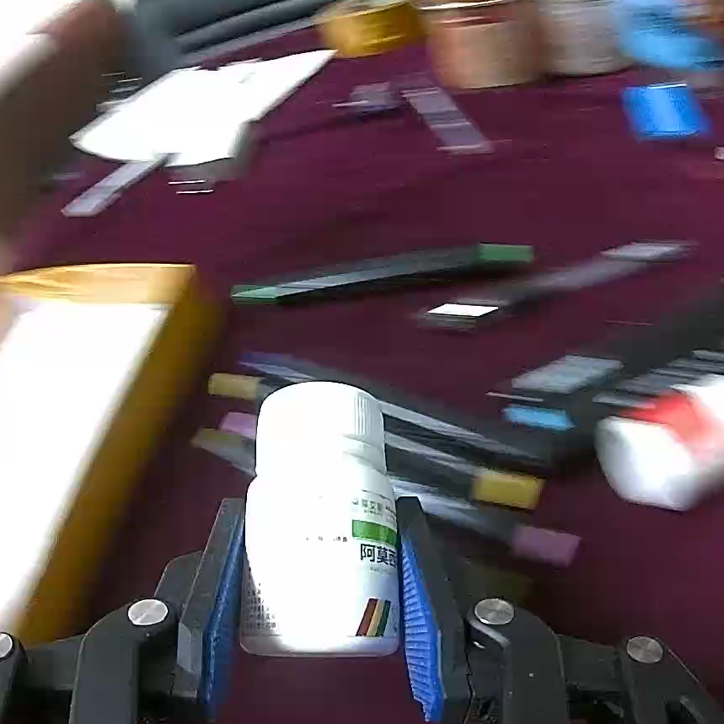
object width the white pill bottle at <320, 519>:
3 cm.
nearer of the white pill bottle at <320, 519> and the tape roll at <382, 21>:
The white pill bottle.
